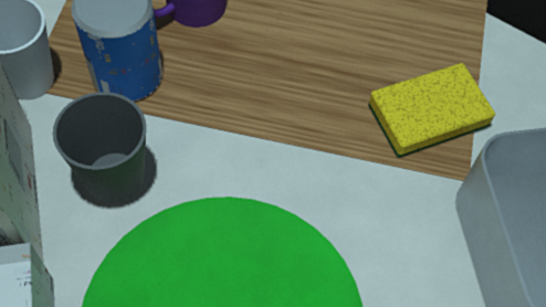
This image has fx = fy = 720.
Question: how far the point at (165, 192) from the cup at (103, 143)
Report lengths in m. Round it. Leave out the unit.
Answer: 0.08

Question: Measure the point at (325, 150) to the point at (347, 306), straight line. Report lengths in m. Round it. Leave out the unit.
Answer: 0.17

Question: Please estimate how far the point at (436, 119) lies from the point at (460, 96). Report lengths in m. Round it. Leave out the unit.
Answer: 0.04

